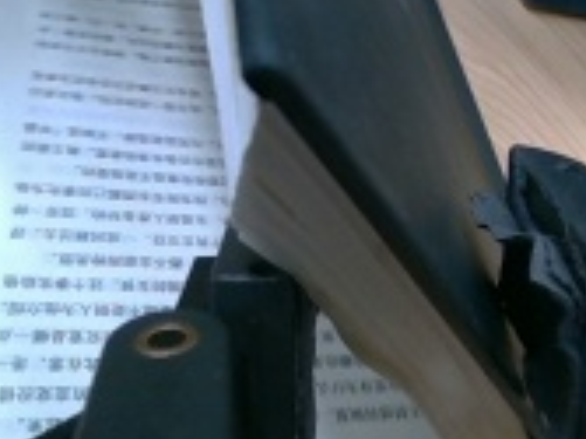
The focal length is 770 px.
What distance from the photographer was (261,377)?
78mm

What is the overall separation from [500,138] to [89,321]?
152mm

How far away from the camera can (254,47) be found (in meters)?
0.06

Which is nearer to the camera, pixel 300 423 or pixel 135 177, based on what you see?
pixel 300 423

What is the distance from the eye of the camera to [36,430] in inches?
6.74

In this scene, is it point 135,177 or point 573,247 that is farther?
point 135,177

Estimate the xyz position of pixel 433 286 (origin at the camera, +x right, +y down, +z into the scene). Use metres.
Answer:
(0.015, 0.007, 0.080)

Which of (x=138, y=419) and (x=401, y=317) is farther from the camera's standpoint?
(x=401, y=317)

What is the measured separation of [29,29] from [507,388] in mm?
204

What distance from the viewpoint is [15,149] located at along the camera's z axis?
0.21 meters

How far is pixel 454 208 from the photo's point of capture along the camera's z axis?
9.7 centimetres

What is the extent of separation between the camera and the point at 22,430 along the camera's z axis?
17.1 cm

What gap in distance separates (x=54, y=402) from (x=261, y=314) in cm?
11.4

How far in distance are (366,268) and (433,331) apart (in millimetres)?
12

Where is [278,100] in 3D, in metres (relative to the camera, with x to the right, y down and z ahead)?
(-0.001, -0.010, 0.066)

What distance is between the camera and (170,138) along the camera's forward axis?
0.23 m

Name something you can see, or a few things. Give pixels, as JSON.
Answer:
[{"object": "cover", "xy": [349, 19]}]

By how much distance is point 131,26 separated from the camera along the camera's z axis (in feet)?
0.83
